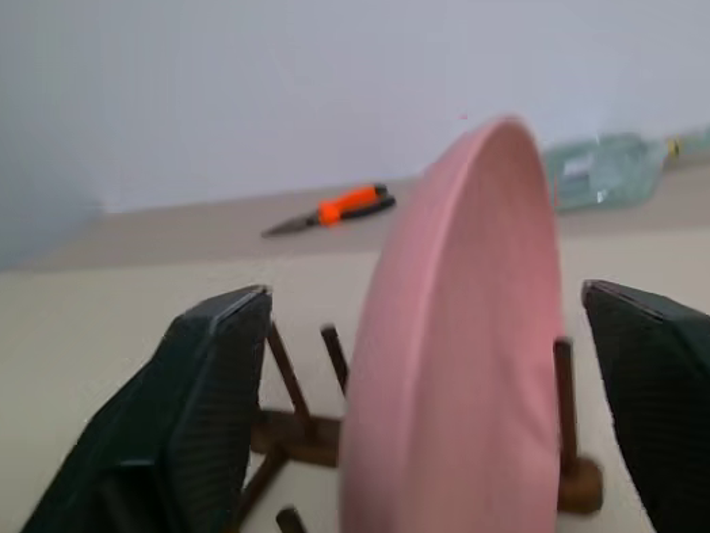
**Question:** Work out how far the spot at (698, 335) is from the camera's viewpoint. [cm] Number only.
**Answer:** 7.0

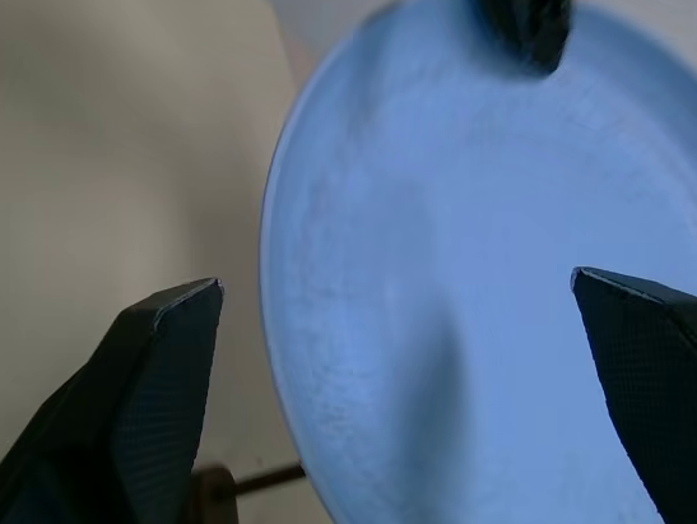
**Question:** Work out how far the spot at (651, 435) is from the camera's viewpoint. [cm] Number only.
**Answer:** 7.9

